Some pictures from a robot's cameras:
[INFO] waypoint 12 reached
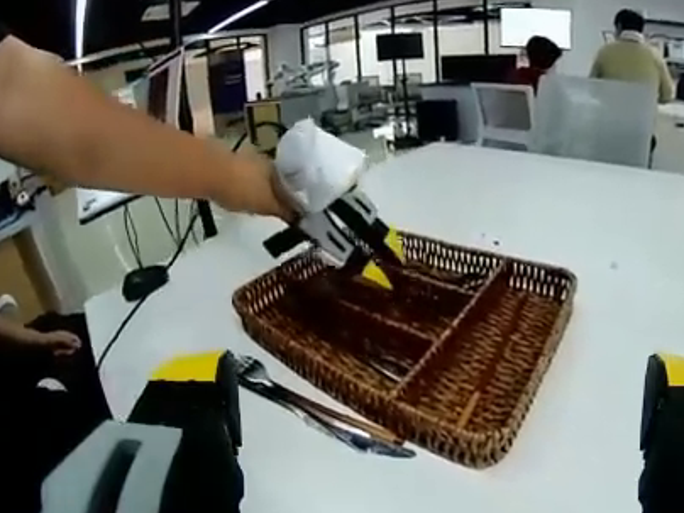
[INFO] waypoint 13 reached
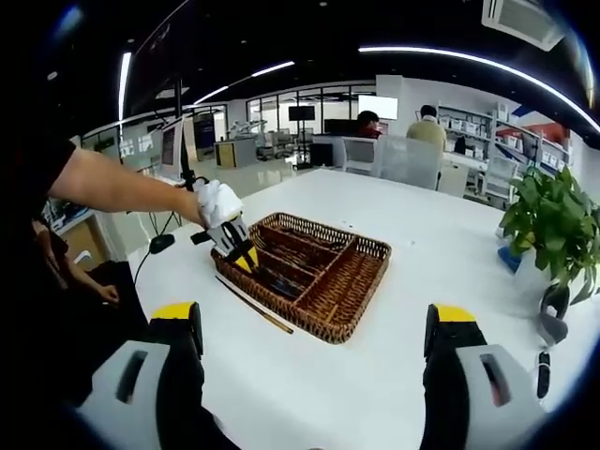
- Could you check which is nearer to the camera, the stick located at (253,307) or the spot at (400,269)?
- The stick located at (253,307)
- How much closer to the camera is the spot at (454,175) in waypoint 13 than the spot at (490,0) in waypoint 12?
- 221.1 cm
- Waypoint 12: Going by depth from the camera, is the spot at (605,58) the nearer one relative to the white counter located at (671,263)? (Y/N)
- N
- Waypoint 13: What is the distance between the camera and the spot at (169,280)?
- 38.9 cm
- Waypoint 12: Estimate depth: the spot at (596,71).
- 158.9 cm
